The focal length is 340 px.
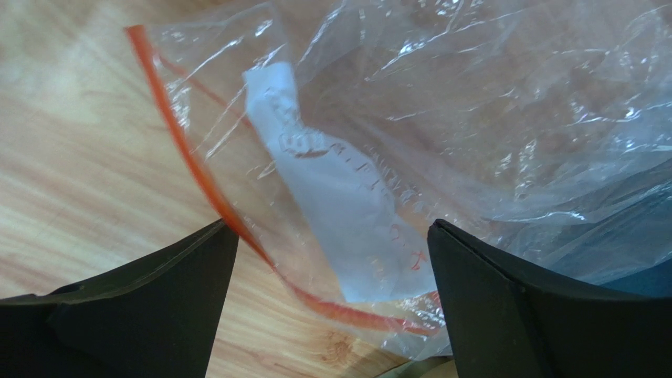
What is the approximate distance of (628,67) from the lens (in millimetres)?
171

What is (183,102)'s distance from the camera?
0.148 meters

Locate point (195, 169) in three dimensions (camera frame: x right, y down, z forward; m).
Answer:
(-0.066, -0.009, 0.163)

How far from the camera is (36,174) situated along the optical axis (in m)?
0.153

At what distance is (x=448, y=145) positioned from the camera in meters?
0.177

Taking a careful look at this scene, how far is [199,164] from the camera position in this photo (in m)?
0.162

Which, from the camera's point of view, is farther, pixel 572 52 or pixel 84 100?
pixel 572 52

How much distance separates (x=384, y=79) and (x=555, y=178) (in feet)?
0.413

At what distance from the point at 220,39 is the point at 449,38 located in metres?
0.098

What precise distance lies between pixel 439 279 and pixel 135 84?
149 mm

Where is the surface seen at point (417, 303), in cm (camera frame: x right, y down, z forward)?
(5.9, 8.0, 23.3)

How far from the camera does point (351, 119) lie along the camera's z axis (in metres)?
0.162

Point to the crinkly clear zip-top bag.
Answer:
(490,118)

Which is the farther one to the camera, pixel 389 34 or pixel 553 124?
pixel 553 124

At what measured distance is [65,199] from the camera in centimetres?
16.1

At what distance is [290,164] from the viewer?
166mm

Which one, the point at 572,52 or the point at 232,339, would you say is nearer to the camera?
the point at 572,52

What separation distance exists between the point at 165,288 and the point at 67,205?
114 mm
